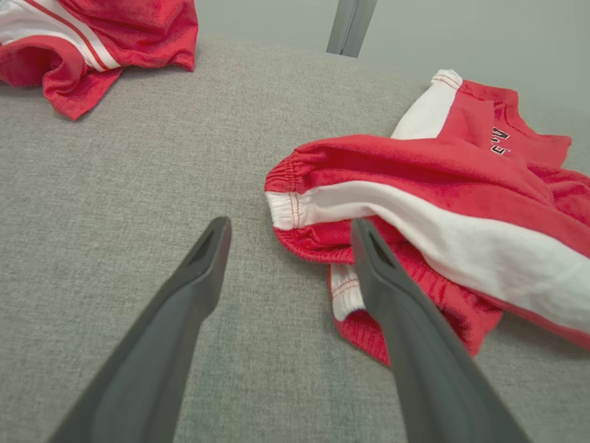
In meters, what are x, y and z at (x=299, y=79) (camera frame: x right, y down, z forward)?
(0.005, -0.140, 0.289)

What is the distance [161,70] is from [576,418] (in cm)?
36.2

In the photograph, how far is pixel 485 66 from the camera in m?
0.68

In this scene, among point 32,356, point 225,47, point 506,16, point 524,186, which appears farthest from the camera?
point 506,16

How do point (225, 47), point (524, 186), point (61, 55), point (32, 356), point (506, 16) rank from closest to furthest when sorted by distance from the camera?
point (32, 356)
point (524, 186)
point (61, 55)
point (225, 47)
point (506, 16)

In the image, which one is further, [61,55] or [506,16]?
[506,16]

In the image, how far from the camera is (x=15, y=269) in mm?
134

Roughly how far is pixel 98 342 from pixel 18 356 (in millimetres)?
32

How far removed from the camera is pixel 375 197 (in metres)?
0.14

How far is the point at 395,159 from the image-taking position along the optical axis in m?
0.14

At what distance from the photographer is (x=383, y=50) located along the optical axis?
2.138 feet

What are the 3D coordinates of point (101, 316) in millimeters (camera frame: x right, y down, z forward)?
(-87, 43, 131)

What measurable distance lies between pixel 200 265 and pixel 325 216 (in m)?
0.08

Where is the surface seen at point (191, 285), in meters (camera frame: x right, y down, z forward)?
(-0.026, 0.016, 0.076)

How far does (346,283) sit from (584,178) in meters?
0.20

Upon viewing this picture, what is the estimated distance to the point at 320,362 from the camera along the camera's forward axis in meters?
0.14

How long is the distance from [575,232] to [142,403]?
0.18 meters

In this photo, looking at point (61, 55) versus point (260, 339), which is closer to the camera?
point (260, 339)

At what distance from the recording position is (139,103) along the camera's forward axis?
220mm

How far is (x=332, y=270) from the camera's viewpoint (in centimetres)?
15.7

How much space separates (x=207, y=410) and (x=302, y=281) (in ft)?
0.23

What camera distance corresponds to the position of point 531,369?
158mm
